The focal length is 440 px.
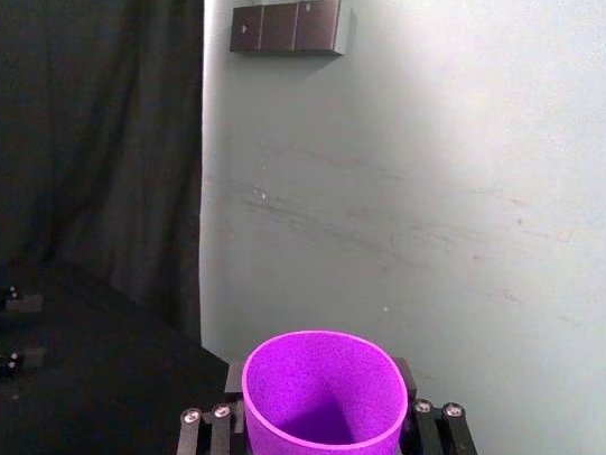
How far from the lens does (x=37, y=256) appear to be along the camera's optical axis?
87.1 centimetres

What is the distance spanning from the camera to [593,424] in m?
0.62

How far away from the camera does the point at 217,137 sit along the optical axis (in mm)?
1004

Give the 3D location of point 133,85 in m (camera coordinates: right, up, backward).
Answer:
(-0.356, 0.299, -0.904)

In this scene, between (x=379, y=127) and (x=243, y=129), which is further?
(x=243, y=129)

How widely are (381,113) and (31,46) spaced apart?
63.5 centimetres

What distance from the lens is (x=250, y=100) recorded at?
932 mm

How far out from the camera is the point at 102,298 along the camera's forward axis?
757mm

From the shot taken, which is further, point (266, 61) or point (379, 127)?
point (266, 61)

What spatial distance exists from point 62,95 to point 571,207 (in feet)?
2.88

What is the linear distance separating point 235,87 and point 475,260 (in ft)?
1.99

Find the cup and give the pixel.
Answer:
(320,414)

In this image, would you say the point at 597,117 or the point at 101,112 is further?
the point at 101,112

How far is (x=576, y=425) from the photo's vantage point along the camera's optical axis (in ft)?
2.06

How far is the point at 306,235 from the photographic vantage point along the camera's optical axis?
878 mm

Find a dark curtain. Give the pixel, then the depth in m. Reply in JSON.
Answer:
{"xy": [63, 113], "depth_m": 0.823}

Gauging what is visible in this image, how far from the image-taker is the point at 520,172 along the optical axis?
2.080 feet

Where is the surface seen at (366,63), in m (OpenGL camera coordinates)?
(0.111, 0.285, -0.761)

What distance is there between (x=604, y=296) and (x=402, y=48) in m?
0.47
